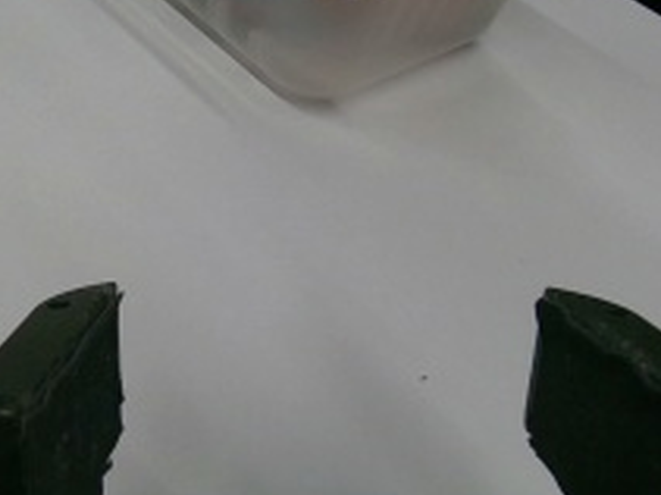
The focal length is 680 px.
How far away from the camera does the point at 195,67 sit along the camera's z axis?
260mm

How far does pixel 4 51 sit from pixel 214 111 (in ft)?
0.26

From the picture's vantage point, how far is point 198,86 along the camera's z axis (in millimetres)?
253

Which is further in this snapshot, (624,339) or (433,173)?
(433,173)

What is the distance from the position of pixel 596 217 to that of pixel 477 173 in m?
0.05

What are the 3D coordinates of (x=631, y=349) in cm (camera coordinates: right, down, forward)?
(3.5, 1.2, 8.4)

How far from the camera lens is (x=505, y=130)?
295mm

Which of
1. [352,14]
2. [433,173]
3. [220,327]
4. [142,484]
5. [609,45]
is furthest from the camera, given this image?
[609,45]

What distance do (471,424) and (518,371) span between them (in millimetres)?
27

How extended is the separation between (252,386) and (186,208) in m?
0.07

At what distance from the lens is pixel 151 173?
0.713 feet

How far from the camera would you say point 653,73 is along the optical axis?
14.35 inches

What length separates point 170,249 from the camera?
7.87 inches

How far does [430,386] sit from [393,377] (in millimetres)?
11

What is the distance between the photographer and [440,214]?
244 millimetres

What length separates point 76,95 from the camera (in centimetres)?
23.1

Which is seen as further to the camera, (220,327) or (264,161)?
(264,161)

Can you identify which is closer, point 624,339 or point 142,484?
point 624,339

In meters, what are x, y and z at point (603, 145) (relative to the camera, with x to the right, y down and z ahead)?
(0.116, -0.043, 0.308)

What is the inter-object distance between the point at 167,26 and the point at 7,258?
0.13 metres

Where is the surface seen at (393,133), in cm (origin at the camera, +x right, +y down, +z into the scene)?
(2.3, -4.4, 27.0)

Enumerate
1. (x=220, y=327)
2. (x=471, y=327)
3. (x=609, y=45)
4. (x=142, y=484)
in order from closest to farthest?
(x=142, y=484) → (x=220, y=327) → (x=471, y=327) → (x=609, y=45)

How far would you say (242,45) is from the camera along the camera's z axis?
25.9 centimetres
